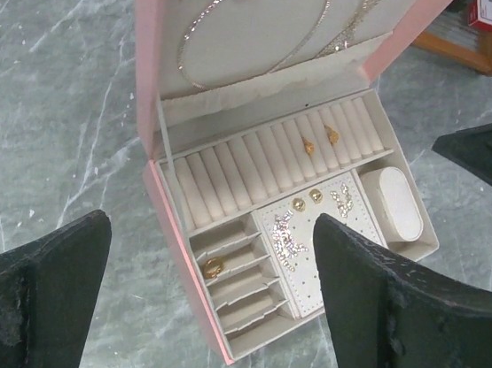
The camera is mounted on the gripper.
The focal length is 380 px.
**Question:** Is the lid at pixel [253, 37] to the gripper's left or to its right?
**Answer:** right

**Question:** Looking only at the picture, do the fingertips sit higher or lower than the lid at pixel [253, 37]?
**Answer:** lower

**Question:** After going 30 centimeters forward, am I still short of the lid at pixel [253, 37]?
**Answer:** no

